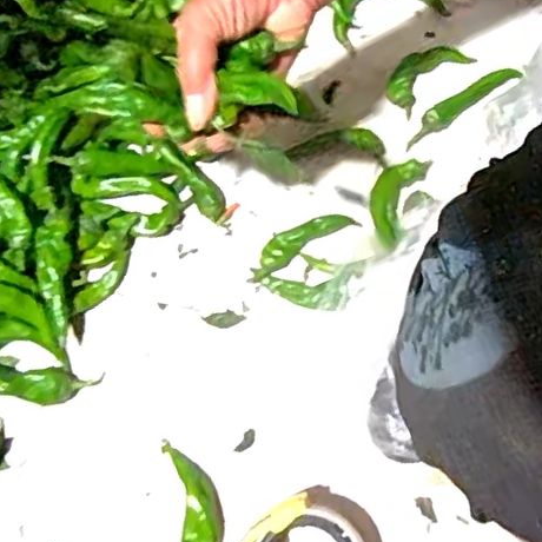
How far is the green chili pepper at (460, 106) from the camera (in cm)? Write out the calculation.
Opposite edges: (407, 146), (517, 70)
Physical size ≈ 11.7 cm
Apparent size = √((517 − 407)² + (146 − 70)²) = 134 px
Focal length ≈ 720 px
Distance from the camera = focal length × physical size ÷ apparent size = 720 × 11.7 ÷ 134 = 62.9 cm
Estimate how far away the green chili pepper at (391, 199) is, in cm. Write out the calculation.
Opposite edges: (417, 160), (383, 248)
Physical size ≈ 7.8 cm
Apparent size = √((417 − 383)² + (248 − 160)²) = 94 px
Distance from the camera = focal length × physical size ÷ apparent size = 720 × 7.8 ÷ 94 = 59.7 cm
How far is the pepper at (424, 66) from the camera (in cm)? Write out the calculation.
Opposite edges: (392, 104), (457, 49)
Physical size ≈ 7.5 cm
Apparent size = √((457 − 392)² + (104 − 49)²) = 85 px
Distance from the camera = focal length × physical size ÷ apparent size = 720 × 7.5 ÷ 85 = 63.5 cm
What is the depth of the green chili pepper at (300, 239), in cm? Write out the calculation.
Opposite edges: (255, 277), (353, 218)
Physical size ≈ 9.5 cm
Apparent size = √((353 − 255)² + (277 − 218)²) = 114 px
Distance from the camera = focal length × physical size ÷ apparent size = 720 × 9.5 ÷ 114 = 60.0 cm
